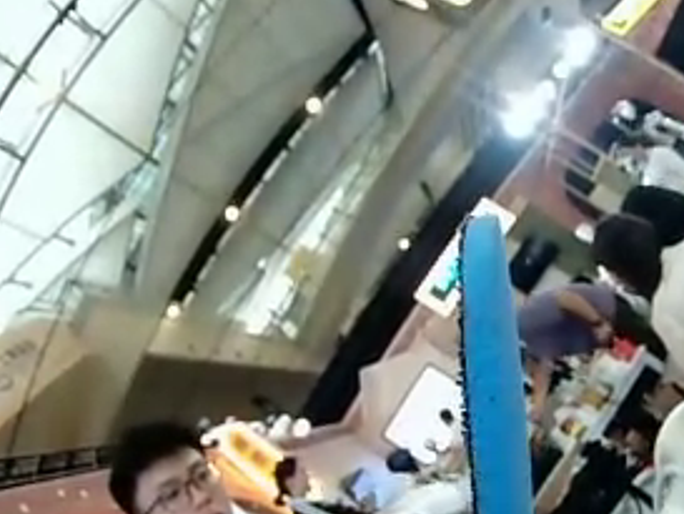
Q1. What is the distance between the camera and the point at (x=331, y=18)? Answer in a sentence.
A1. In camera coordinates, the point at (x=331, y=18) has a depth of 19.3 feet.

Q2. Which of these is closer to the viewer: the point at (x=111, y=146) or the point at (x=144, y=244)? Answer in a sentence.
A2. Of the point at (x=111, y=146) and the point at (x=144, y=244), the lower depth value goes to the point at (x=111, y=146).

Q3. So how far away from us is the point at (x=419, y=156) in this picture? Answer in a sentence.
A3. The z-distance from the camera to the point at (x=419, y=156) is 24.2 feet.

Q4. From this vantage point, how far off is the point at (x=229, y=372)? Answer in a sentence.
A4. The camera sees the point at (x=229, y=372) at a depth of 23.3 feet.

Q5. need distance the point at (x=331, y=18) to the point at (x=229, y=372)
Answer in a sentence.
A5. Measured in 3D, the distance from the point at (x=331, y=18) to the point at (x=229, y=372) is 15.2 feet.

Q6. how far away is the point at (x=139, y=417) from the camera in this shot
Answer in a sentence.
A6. The camera is separated from the point at (x=139, y=417) by 19.1 feet.

